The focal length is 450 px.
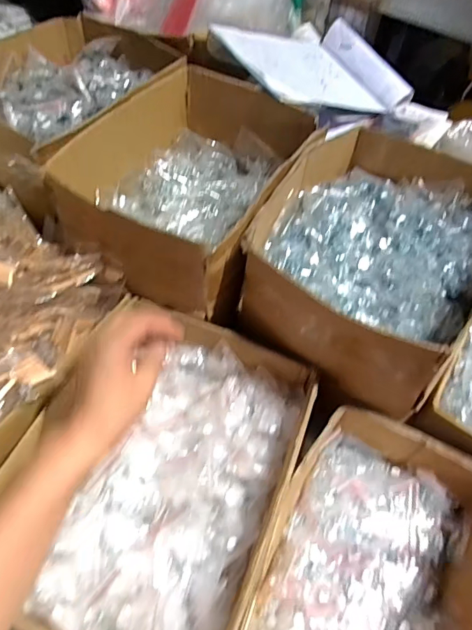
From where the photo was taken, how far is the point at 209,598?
456mm

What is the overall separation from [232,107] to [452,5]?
420 millimetres

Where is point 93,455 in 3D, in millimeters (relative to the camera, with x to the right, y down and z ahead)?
(-118, 116, 372)

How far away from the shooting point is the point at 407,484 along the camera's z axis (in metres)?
0.550

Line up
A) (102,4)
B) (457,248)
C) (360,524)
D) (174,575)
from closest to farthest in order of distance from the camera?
(174,575)
(360,524)
(457,248)
(102,4)

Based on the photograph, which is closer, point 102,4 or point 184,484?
point 184,484

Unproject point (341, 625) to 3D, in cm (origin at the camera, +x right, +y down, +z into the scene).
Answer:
(11.3, 33.1, 47.7)

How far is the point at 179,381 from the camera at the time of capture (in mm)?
592

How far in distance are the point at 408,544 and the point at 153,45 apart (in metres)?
0.802

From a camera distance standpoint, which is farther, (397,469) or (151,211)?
(151,211)

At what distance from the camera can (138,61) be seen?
748 mm

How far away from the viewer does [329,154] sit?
24.37 inches

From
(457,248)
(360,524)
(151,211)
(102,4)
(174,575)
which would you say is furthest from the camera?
(102,4)

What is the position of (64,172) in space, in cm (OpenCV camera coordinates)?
(-21.0, -17.4, 54.7)

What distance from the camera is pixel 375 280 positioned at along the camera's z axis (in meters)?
0.584

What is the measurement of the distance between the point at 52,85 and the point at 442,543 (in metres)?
0.863

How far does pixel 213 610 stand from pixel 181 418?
0.206 m

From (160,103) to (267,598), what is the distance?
26.38 inches

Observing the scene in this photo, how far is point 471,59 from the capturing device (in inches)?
36.89

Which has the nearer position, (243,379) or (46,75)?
(243,379)

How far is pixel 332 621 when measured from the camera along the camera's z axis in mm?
483

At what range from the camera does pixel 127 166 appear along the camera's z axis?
66.9 cm

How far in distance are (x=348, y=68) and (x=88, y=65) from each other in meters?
0.466
